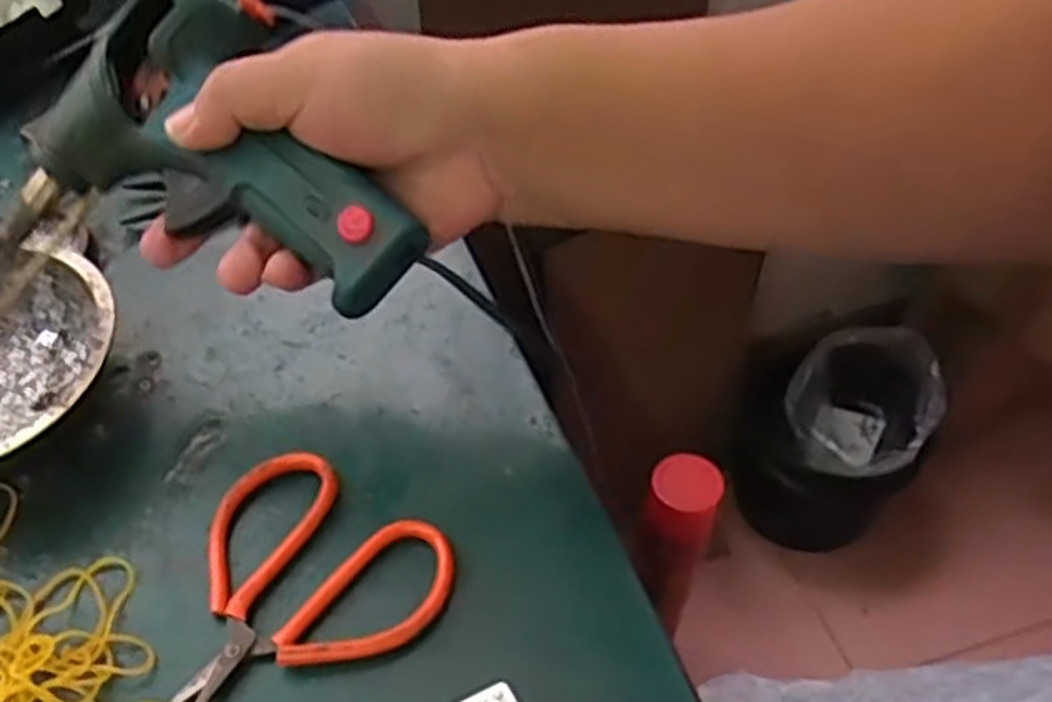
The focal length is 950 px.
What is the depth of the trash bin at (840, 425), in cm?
106.2
